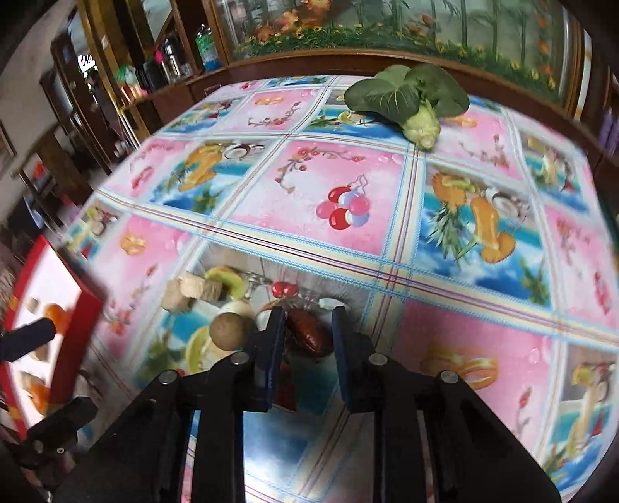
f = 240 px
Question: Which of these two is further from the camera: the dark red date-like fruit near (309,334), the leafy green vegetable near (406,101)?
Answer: The leafy green vegetable.

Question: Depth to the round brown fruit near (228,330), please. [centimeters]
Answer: ~12.2 centimeters.

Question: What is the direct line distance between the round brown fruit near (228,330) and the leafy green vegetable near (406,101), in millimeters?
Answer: ~251 millimeters.

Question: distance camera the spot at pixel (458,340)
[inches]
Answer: ~4.3 inches.

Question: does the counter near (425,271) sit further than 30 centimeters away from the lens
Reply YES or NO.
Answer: NO.

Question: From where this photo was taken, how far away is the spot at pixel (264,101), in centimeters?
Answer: ~33.3 centimeters.

